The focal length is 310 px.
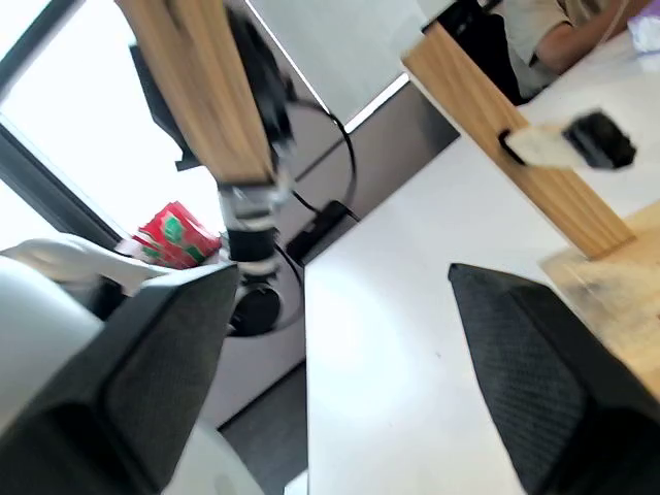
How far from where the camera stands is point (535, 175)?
25.6 centimetres

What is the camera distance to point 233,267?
0.316 feet

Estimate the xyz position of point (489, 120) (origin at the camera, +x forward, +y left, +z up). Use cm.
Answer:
(24.7, -12.2, 11.2)

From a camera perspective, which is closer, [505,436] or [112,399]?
[112,399]

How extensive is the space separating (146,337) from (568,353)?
74 millimetres

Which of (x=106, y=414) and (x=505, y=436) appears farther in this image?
(x=505, y=436)

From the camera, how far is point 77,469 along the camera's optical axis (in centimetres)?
4.4

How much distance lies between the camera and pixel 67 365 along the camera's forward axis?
0.051 m

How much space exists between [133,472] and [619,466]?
78 millimetres

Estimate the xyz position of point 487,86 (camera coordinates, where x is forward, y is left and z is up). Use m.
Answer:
(0.242, -0.118, 0.137)

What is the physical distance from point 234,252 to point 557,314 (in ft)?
1.106

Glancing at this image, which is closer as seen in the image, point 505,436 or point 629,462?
point 629,462

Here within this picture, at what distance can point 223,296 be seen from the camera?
0.289 feet

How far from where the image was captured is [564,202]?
0.865 ft

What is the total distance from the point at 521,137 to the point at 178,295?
0.257 meters

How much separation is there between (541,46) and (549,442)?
3.749 ft

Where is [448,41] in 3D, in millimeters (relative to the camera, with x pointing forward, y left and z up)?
(241, -87, 170)

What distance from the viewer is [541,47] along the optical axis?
852 mm

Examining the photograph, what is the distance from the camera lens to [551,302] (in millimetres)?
66

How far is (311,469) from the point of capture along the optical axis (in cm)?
33.8
